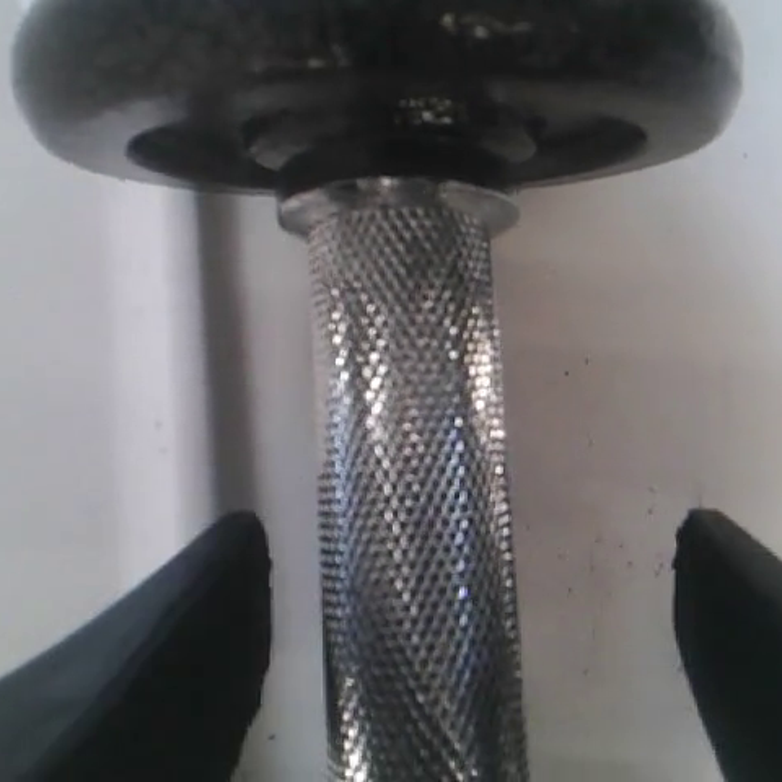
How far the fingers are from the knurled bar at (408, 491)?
Approximately 1.1in.

